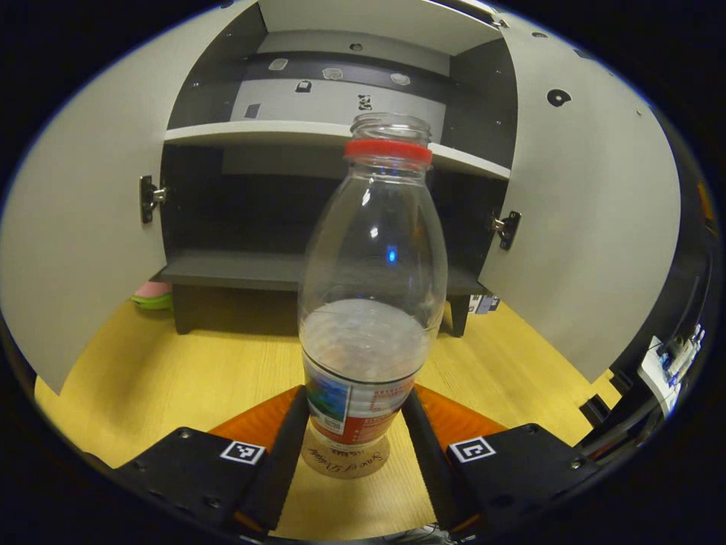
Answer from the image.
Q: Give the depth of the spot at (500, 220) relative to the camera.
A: About 287 millimeters from the camera.
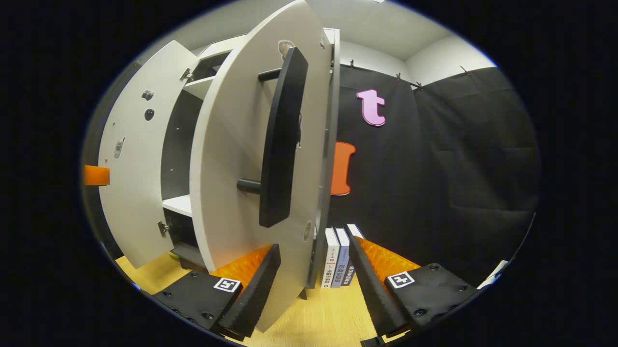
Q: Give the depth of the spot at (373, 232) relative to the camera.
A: About 827 millimeters from the camera.
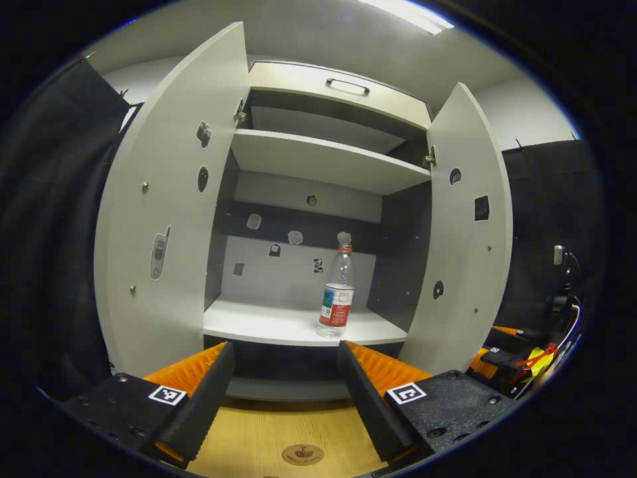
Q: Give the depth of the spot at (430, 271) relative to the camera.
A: About 429 millimeters from the camera.
